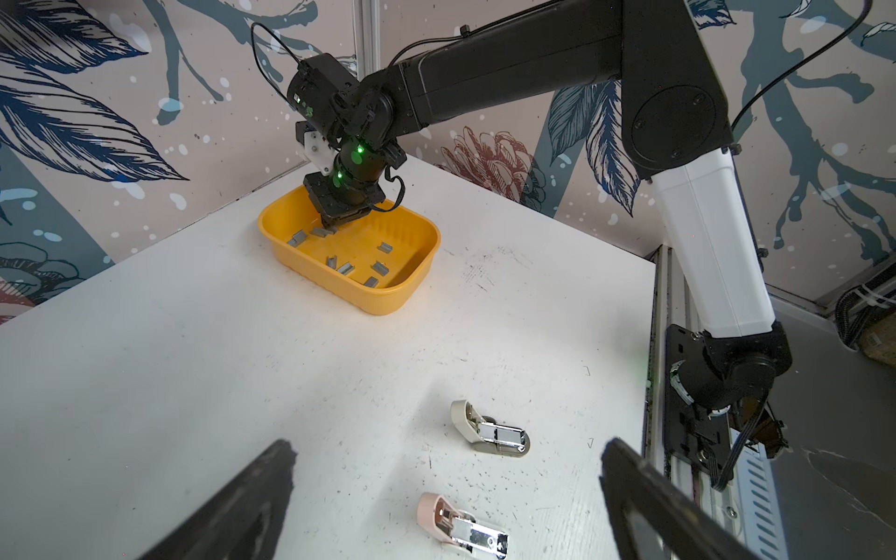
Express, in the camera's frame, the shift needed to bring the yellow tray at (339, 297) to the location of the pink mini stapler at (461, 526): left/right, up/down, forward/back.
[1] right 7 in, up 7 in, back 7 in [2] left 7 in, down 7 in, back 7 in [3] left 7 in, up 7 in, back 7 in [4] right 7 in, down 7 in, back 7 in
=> 4
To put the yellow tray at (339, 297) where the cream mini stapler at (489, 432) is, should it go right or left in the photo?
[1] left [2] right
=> 2
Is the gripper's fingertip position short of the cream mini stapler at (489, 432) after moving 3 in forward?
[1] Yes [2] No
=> 1
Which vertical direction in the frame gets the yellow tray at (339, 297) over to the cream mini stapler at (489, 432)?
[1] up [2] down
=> 2
